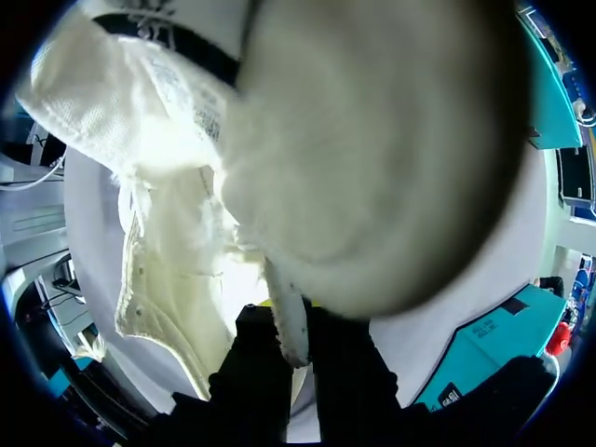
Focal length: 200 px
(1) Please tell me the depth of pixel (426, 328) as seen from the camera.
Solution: 17 cm
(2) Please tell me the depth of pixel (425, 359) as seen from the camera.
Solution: 18 cm
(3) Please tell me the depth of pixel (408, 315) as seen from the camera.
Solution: 17 cm
